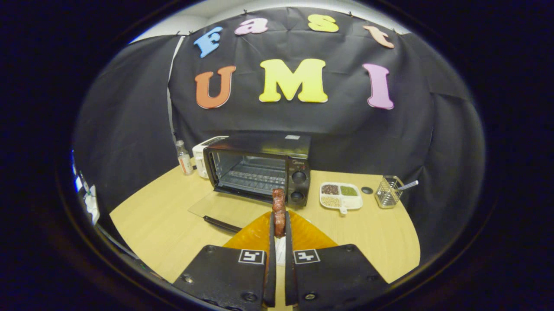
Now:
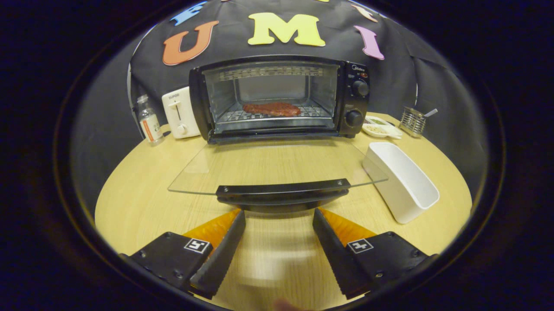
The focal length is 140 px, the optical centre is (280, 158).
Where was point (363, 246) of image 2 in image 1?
on the gripper
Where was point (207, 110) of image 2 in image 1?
[214, 173]
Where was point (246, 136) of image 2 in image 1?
[234, 192]
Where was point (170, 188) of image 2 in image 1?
[189, 209]
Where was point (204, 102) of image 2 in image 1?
[212, 168]
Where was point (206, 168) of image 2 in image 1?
[211, 204]
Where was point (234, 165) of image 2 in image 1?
[221, 207]
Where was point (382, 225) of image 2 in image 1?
hidden
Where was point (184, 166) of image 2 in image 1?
[200, 198]
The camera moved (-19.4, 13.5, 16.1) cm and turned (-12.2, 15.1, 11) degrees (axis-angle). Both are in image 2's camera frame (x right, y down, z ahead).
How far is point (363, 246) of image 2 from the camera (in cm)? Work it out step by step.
In image 1: it moves with the camera, so can't triangulate
Estimated depth ≈ 5.7 cm
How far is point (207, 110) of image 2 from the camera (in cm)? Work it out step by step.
In image 1: (214, 173)
Lens distortion: too large to triangulate
Estimated depth ≈ 22.5 cm
